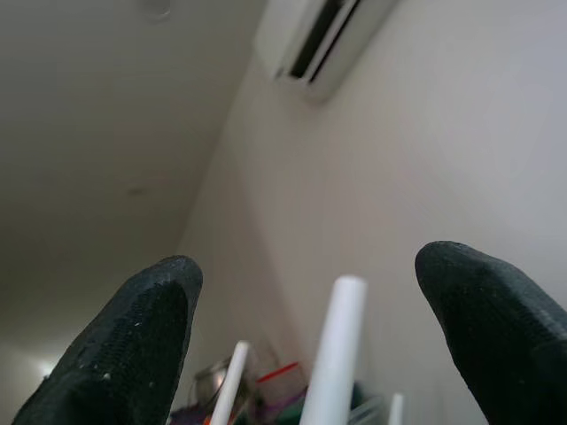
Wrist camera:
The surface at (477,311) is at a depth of 0.074 m.
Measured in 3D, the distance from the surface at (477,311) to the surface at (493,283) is 0.007 m.
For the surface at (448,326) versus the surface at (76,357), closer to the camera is the surface at (76,357).
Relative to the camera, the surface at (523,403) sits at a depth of 0.063 m.
